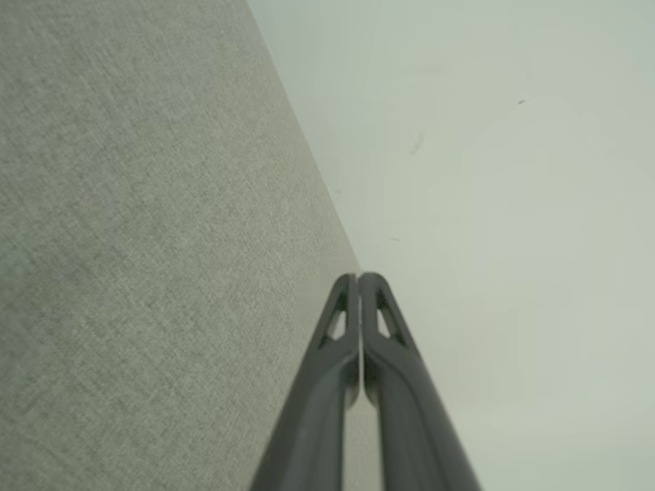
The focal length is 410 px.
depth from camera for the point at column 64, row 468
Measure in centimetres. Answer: The camera is 12.5 cm from the point at column 64, row 468.
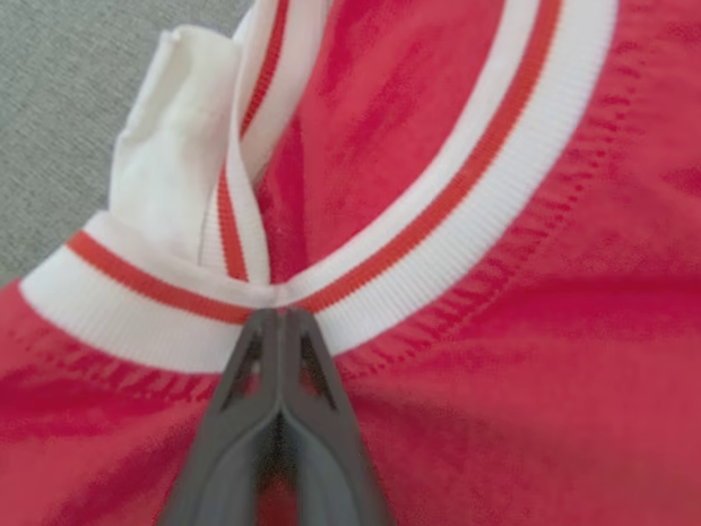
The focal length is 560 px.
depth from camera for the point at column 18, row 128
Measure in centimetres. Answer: The camera is 15.2 cm from the point at column 18, row 128.
